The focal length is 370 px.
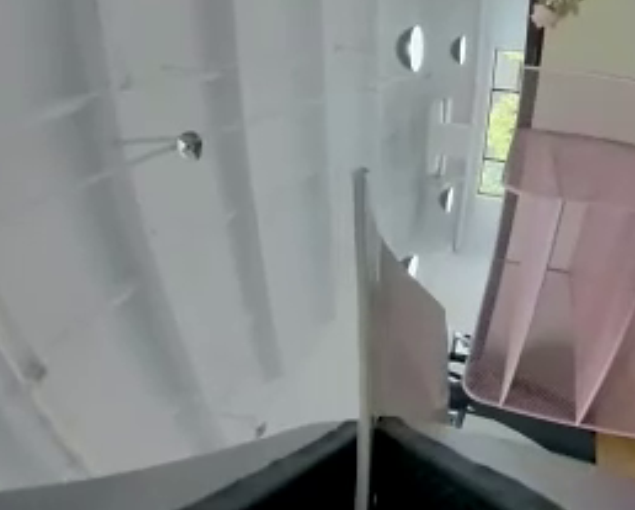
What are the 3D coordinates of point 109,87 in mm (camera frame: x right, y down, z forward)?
(-1422, -1094, 2244)

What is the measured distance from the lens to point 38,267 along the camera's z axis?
210.5 cm

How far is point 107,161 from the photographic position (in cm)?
239.1

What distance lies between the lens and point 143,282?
9.484 ft

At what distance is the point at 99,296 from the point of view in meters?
2.565

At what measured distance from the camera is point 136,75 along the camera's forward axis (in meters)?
2.373

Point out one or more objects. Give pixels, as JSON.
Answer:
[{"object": "notebook", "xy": [367, 351]}]

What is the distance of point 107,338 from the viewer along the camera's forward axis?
2.669m

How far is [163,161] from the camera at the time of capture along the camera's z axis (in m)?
2.793

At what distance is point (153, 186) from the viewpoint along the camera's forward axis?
277.2 centimetres
